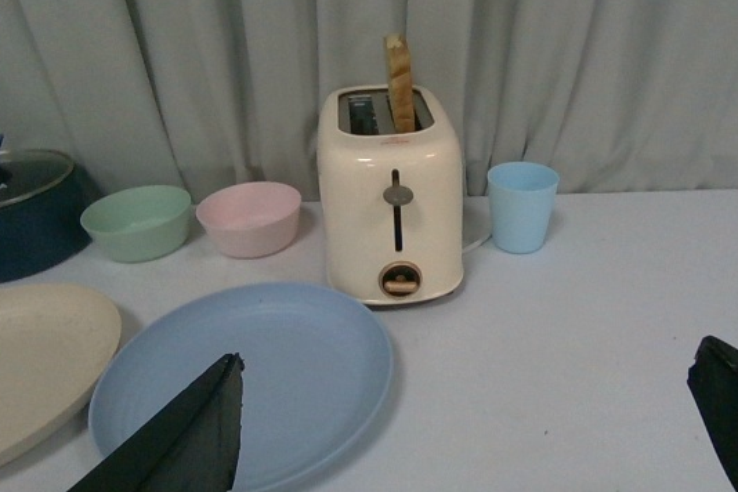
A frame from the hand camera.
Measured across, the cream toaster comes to one hundred twenty-six millimetres.
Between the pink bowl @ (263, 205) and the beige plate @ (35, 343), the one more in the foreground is the beige plate.
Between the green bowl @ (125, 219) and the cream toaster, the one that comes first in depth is the cream toaster.
